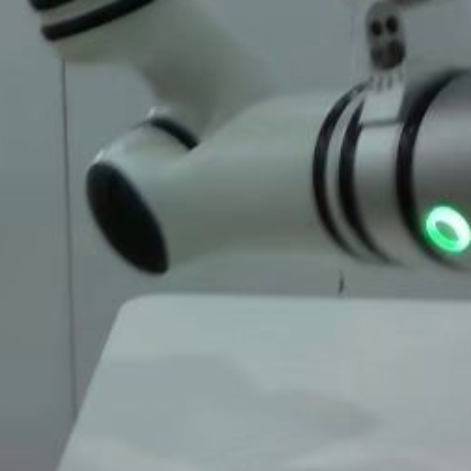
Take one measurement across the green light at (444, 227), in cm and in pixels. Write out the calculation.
Real size: about 1.4 cm
Endpoints: (430, 212), (466, 249)
Size in the image = sqrt((466 - 430)^2 + (249 - 212)^2) = 52 px
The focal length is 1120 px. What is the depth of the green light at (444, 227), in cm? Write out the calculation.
Distance from the camera = focal length * real size / size in the image = 1120 * 1.4 / 52 = 30.2 cm
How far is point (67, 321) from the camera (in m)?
1.552
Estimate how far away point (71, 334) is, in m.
1.557
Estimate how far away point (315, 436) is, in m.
0.508
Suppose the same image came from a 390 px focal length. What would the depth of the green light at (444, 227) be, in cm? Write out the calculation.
Distance from the camera = focal length * real size / size in the image = 390 * 1.4 / 52 = 10.5 cm
